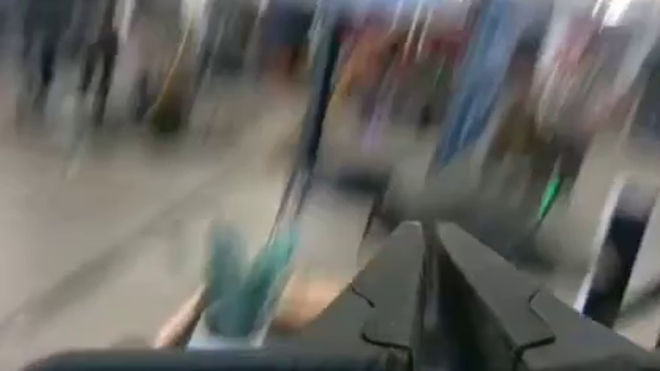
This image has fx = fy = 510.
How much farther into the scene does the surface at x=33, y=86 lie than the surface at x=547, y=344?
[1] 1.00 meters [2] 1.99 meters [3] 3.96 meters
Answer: 3
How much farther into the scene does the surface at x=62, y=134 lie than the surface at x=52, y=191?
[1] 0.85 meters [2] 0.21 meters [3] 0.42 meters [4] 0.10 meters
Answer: 1
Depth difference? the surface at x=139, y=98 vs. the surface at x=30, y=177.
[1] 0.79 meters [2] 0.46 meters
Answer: 1
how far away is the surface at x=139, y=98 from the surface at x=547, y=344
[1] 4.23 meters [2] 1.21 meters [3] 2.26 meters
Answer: 1
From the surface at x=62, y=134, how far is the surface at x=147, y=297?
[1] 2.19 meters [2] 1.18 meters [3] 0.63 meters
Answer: 1
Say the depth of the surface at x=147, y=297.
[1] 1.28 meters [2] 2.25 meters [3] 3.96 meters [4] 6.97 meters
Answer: 2
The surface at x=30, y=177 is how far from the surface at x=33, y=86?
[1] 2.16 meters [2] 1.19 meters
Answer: 2
